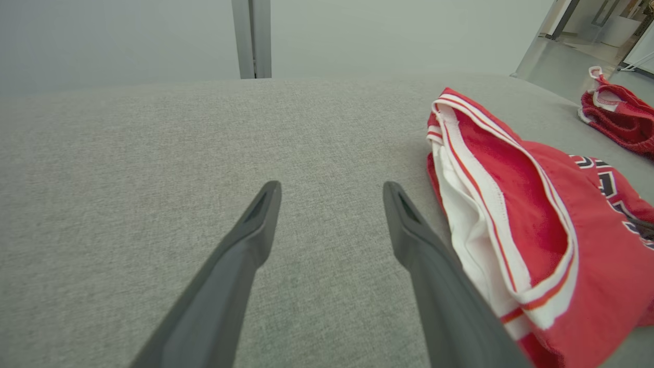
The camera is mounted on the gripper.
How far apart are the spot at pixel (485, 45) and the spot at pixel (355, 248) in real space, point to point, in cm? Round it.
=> 95 cm
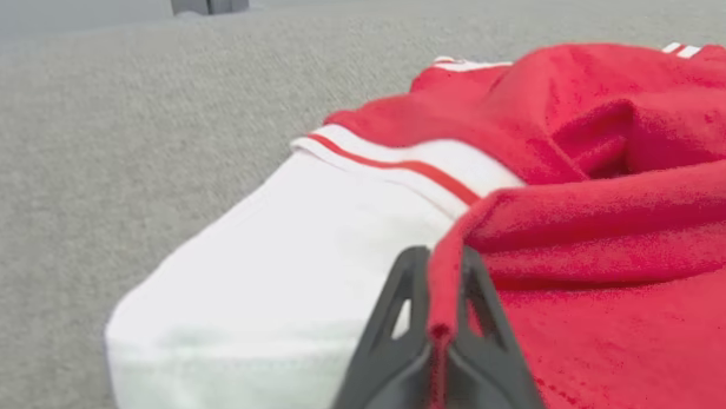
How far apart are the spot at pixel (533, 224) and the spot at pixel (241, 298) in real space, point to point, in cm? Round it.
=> 7 cm
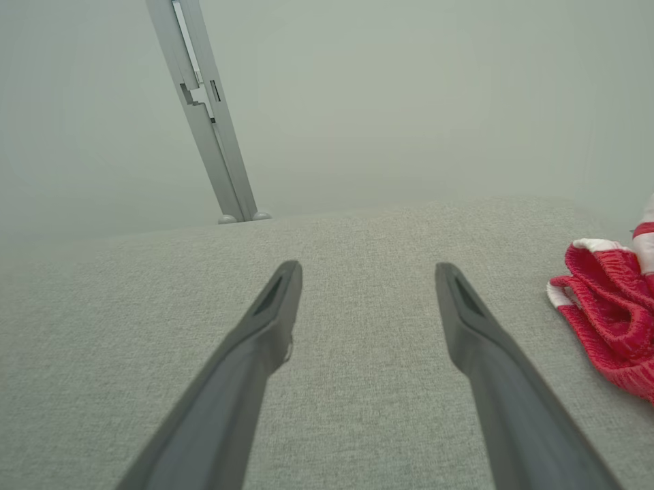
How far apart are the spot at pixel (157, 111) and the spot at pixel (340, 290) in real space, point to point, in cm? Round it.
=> 55 cm
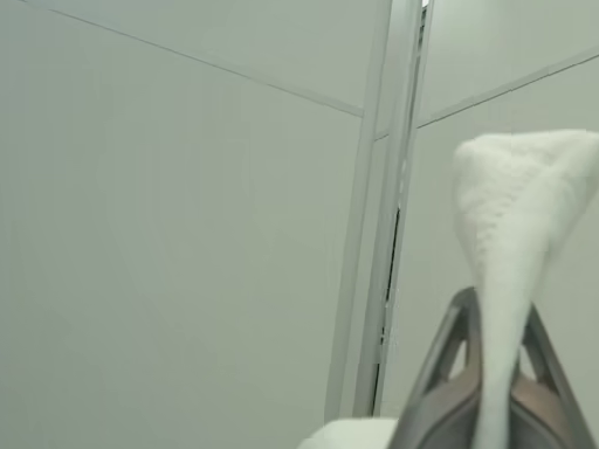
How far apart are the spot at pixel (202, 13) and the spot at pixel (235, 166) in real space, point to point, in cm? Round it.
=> 19 cm
